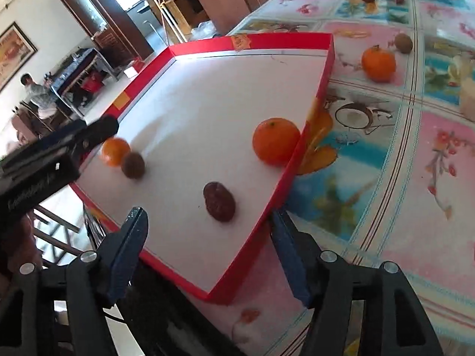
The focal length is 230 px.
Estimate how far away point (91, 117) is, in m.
2.872
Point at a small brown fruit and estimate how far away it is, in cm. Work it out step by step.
Location: (219, 200)
Opposite edges: (215, 181), (224, 221)
Apparent size = √((224 − 215)² + (221 − 181)²) = 41 px
Physical size ≈ 2.9 cm
Distance from the camera = focal length × physical size ÷ apparent size = 230 × 2.9 ÷ 41 = 16.3 cm
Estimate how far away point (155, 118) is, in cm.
27.0
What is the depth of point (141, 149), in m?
0.244
